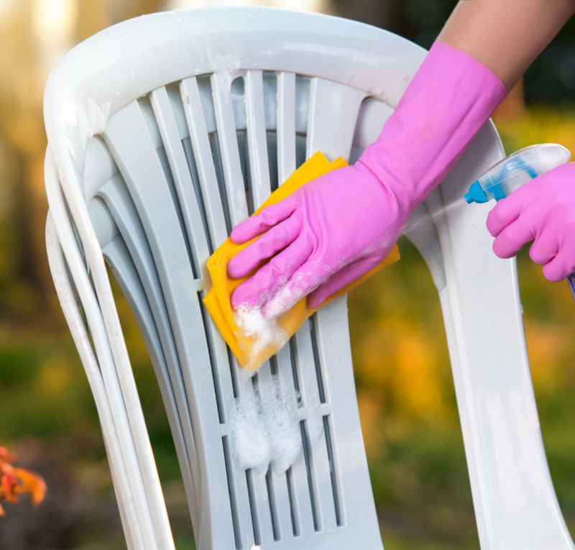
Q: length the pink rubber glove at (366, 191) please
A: 280 mm.
